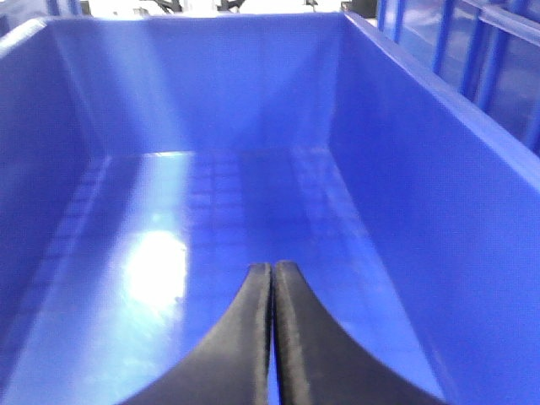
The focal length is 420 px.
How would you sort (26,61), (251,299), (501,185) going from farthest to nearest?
(26,61)
(501,185)
(251,299)

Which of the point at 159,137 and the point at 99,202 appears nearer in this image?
the point at 99,202

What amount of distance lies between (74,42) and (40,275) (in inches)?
9.85

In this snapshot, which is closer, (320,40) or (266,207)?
(266,207)

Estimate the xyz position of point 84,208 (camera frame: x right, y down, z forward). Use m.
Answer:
(-0.196, 0.021, 0.451)

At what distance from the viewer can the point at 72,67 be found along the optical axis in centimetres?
47.2

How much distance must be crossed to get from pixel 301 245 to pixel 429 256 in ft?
0.446

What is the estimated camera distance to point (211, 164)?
0.524 meters

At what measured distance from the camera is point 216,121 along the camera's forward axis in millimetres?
526

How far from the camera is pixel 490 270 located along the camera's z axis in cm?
22.4

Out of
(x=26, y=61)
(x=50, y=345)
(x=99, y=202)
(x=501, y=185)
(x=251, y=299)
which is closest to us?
(x=251, y=299)

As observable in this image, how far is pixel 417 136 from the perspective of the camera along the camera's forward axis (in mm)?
303

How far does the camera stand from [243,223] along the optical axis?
0.428 meters

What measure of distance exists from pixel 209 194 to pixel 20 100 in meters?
0.199

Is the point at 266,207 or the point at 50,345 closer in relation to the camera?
the point at 50,345

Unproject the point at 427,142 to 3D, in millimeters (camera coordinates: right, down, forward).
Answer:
(108, -32, 288)

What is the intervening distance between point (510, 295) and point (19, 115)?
0.391 meters

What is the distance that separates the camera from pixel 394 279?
35.3 cm

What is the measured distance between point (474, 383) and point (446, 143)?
143mm

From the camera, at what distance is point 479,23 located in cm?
54.4

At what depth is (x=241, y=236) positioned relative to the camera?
1.349 ft

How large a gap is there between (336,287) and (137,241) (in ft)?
0.632

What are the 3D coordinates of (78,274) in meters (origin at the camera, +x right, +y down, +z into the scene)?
(-0.166, 0.075, 0.371)
